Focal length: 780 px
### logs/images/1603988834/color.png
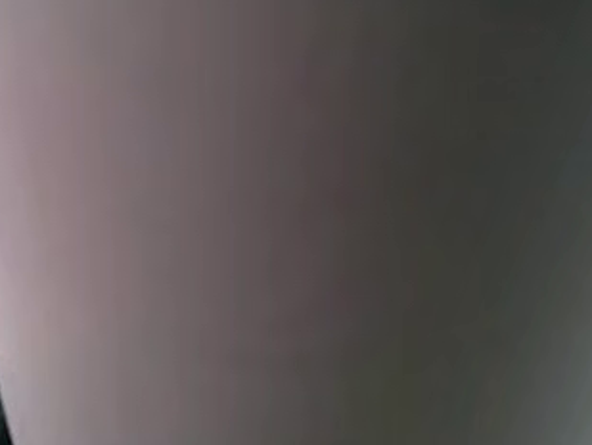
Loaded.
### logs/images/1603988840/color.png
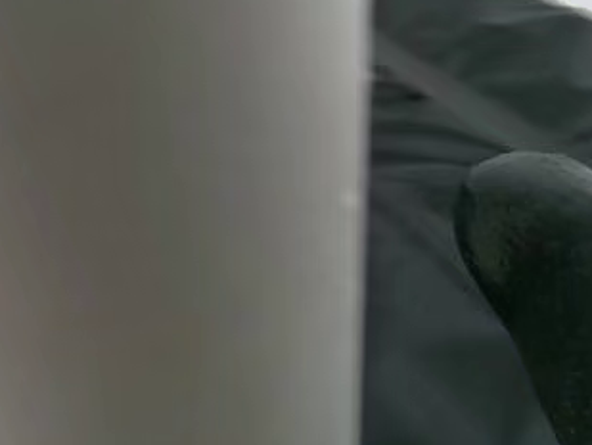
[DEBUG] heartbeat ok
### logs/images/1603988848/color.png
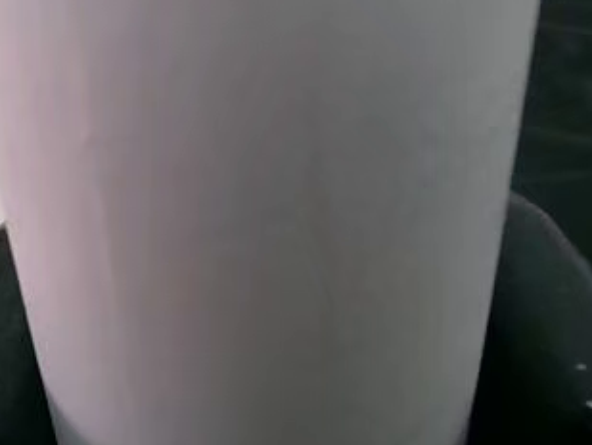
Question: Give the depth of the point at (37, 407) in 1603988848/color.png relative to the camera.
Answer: About 2.3 inches.

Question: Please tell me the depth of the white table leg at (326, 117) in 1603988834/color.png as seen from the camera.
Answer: About 1.9 inches.

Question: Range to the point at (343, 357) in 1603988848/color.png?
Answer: 2.1 inches, roughly.

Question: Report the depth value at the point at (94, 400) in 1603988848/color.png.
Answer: 2.2 inches.

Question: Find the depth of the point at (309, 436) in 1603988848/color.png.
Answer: Its depth is about 2.2 inches.

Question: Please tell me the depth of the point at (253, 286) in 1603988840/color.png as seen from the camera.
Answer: I'd estimate 2.5 inches.

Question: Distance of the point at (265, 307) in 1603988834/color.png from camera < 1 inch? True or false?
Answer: False.

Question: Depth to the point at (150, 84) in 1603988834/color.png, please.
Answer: Maybe 1.9 inches.

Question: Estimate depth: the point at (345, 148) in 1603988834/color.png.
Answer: Estimated at 1.9 inches.

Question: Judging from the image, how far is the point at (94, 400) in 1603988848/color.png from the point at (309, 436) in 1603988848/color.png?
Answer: roughly 0.6 inches

